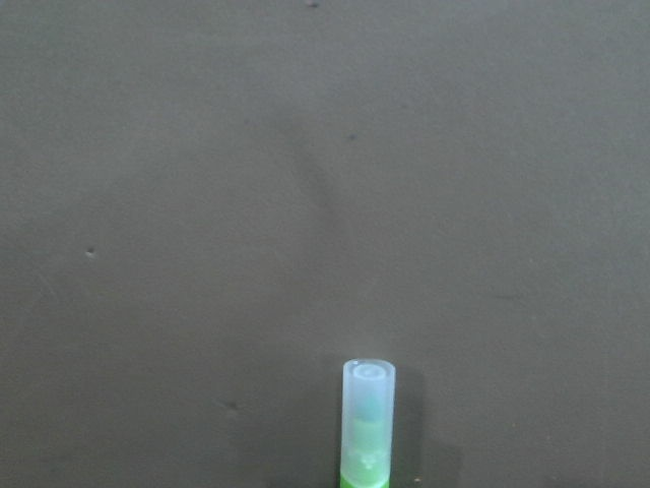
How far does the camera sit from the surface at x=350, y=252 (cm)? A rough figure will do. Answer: 14
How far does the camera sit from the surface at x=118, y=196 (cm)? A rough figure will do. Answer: 14
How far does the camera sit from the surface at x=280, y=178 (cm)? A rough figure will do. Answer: 14
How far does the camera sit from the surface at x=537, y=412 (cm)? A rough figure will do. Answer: 15
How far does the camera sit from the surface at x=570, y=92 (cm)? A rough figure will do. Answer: 13
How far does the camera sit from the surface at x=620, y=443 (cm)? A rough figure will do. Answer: 15
